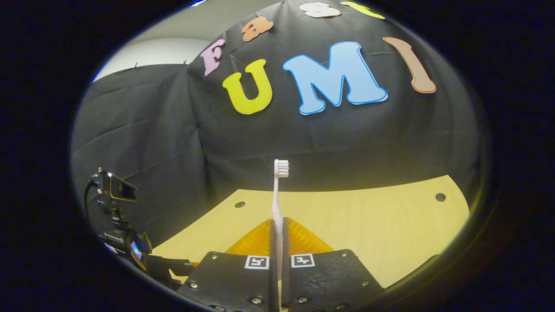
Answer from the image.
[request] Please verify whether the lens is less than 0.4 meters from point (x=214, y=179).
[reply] no
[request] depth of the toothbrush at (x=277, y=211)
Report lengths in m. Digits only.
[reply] 0.139
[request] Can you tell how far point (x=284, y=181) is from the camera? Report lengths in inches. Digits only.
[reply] 27.2
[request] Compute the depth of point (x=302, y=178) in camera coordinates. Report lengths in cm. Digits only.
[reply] 62.7
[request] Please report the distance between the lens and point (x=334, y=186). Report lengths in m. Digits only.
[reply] 0.549
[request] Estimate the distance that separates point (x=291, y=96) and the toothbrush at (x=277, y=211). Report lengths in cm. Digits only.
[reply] 52.7
